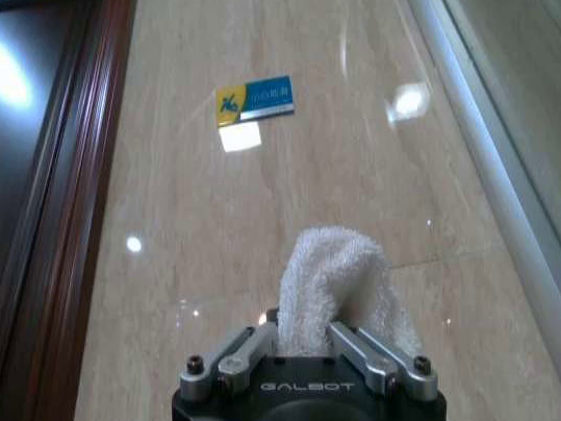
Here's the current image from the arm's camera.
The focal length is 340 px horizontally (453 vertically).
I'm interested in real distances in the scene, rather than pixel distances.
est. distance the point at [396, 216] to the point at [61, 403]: 399 mm.
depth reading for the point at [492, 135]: 407 mm.
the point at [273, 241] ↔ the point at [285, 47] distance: 280 mm.
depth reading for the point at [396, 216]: 418 mm.
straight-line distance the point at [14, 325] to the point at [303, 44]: 564 mm.
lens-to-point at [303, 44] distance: 572 mm.
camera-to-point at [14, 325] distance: 509 mm.
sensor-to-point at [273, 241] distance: 422 mm.
